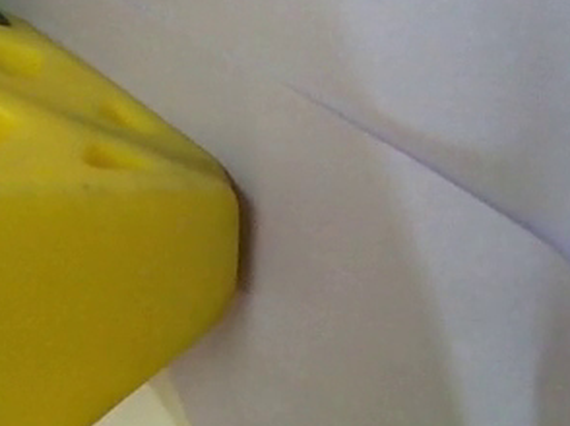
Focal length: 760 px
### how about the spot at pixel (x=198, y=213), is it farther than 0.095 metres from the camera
no

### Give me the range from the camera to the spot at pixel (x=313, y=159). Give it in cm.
6.9 centimetres

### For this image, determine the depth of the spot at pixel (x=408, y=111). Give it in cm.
6.1 centimetres

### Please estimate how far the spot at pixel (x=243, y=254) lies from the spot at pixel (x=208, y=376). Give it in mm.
19 millimetres

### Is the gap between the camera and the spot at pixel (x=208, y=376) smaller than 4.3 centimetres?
no

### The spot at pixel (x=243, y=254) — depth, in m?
0.079 metres

